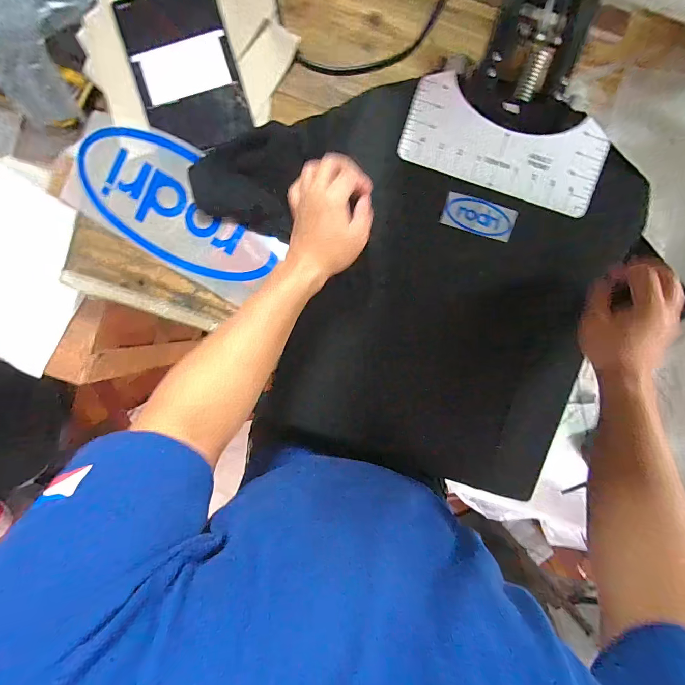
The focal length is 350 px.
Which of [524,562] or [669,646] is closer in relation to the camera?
[669,646]

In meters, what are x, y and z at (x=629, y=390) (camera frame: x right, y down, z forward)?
(0.299, 0.050, 0.364)

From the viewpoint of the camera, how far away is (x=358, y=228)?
1.266 ft

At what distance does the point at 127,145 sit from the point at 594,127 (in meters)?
0.678

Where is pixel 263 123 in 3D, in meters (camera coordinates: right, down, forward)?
(-0.126, -0.351, 0.560)

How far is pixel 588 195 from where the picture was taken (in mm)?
453

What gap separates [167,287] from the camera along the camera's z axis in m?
0.583

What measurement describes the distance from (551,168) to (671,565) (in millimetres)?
440

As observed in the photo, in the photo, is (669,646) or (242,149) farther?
(242,149)

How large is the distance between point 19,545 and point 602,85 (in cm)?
91.1

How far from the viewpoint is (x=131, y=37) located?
55.1 cm

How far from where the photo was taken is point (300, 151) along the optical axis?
1.774 feet

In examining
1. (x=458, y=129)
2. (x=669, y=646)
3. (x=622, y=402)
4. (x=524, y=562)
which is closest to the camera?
(x=669, y=646)

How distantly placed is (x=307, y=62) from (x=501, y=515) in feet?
3.657

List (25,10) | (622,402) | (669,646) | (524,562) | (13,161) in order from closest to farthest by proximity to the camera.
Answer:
1. (669,646)
2. (622,402)
3. (25,10)
4. (13,161)
5. (524,562)

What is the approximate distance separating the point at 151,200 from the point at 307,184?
332 millimetres

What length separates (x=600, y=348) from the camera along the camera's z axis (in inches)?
15.33

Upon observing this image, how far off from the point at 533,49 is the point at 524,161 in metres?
0.197

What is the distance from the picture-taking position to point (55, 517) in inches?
8.12

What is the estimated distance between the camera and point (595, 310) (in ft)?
1.301

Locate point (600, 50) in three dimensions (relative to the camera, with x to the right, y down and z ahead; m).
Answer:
(0.421, -0.477, 0.569)

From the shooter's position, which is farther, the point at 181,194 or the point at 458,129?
the point at 181,194

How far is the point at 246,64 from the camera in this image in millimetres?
554
